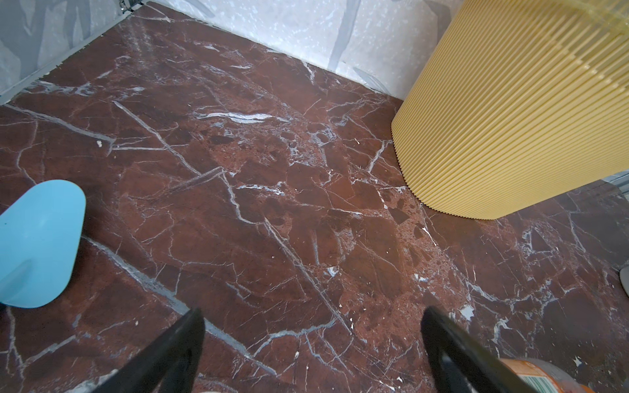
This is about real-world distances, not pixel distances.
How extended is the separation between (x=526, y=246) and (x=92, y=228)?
1.838ft

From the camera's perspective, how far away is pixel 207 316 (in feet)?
0.622

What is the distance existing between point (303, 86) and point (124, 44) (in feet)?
0.868

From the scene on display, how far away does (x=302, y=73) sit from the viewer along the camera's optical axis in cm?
40.5

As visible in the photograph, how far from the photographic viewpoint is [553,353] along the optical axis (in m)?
0.269

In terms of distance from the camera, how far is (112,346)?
0.540ft

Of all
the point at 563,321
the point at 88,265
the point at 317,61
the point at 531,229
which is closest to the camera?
the point at 88,265

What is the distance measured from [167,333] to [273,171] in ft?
0.716

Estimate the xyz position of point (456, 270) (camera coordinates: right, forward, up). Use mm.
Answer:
(187, 288, -91)

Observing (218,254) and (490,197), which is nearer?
(218,254)

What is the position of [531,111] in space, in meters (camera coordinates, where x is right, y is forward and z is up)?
(0.192, 0.194, 0.069)

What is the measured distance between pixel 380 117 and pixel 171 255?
374 mm

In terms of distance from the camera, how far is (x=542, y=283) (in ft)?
1.051

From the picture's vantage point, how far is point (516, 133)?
0.209m

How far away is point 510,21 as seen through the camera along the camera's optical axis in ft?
0.644

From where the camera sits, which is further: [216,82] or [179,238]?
[216,82]

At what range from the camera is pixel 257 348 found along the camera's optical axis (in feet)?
0.620

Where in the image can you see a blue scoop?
(41, 238)
